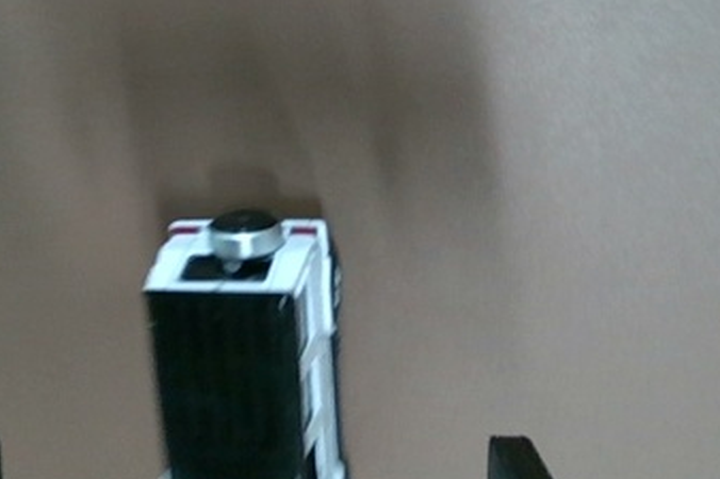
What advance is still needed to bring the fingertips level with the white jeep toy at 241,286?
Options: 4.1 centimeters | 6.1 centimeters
6.1 centimeters
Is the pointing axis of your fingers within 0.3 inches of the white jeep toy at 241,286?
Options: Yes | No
No
